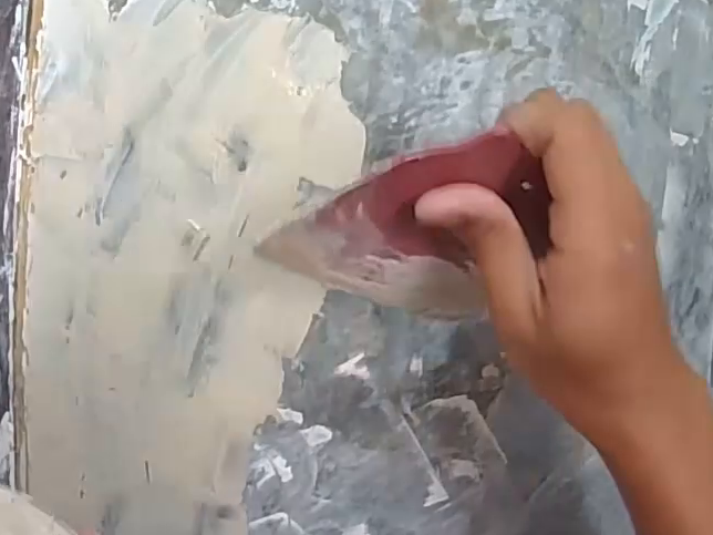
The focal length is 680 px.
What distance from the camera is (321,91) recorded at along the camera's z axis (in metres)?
0.329

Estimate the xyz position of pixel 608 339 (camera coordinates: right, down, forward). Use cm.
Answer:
(8.9, 2.3, 22.6)

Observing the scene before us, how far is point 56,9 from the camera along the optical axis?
30.0 centimetres

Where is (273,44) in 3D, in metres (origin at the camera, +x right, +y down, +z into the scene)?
(-0.037, -0.110, 0.321)

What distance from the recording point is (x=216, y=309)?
34.8 centimetres

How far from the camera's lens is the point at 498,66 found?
0.339 meters

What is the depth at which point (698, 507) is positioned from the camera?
0.773ft

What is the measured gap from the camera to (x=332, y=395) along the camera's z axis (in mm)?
367

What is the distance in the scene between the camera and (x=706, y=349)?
1.310 ft

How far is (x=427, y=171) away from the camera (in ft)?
0.771

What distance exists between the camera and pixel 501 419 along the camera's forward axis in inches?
15.35

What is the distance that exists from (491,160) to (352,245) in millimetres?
66

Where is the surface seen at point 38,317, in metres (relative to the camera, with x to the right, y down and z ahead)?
(-0.168, 0.026, 0.333)
